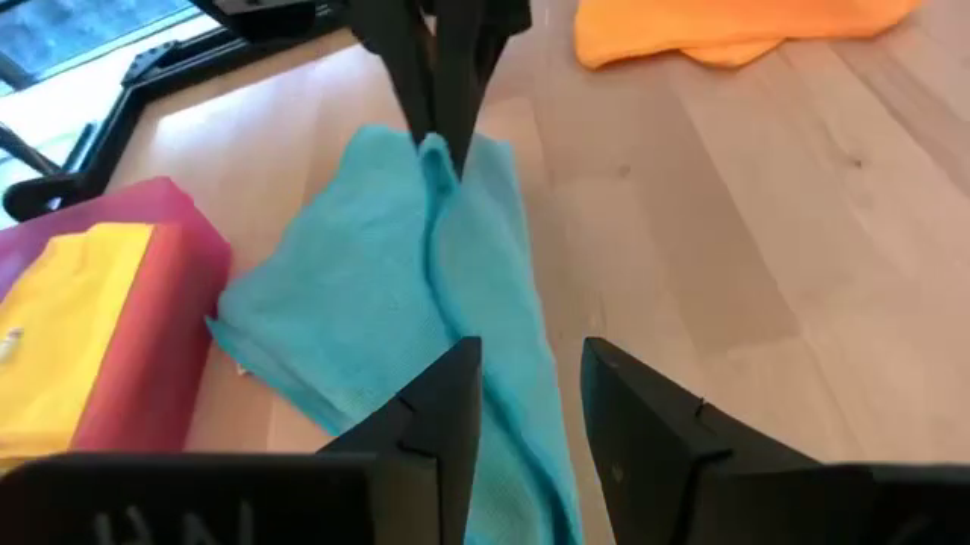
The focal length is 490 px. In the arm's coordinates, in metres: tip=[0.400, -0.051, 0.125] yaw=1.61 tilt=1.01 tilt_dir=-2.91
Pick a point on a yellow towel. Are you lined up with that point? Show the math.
Yellow towel: pixel (62, 303)
Where the gripper would land if it went straight down: (603, 495)
Error right in the image ~ -0.305 m
Error up in the image ~ 0.115 m
Image right, in the arm's axes = (cos(yaw), sin(yaw)) = (cos(1.61), sin(1.61)) = (-0.039, 0.999)
Image up, in the arm's axes = (-sin(yaw), cos(yaw)) = (-0.999, -0.039)
Move = error right * image right + error up * image up = -0.305 * (-0.039, 0.999) + 0.115 * (-0.999, -0.039) = (-0.103, -0.309) m
New position = tip + move = (0.400, -0.051) + (-0.103, -0.309) = (0.297, -0.360) m
Length of the move = sqrt((-0.103)**2 + (-0.309)**2) = 0.326 m
Lined up (within 0.02 m)? 0.326 >= 0.02, so no
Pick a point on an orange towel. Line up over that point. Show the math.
Orange towel: pixel (725, 31)
Where the gripper would land if it went straight down: (603, 495)
Error right in the image ~ 0.123 m
Error up in the image ~ 0.277 m
Image right, in the arm's axes = (cos(yaw), sin(yaw)) = (cos(1.61), sin(1.61)) = (-0.039, 0.999)
Image up, in the arm's axes = (-sin(yaw), cos(yaw)) = (-0.999, -0.039)
Move = error right * image right + error up * image up = 0.123 * (-0.039, 0.999) + 0.277 * (-0.999, -0.039) = (-0.282, 0.112) m
New position = tip + move = (0.400, -0.051) + (-0.282, 0.112) = (0.118, 0.061) m
Length of the move = sqrt((-0.282)**2 + 0.112**2) = 0.303 m
Lined up before moving (within 0.02 m)? 0.303 >= 0.02, so no
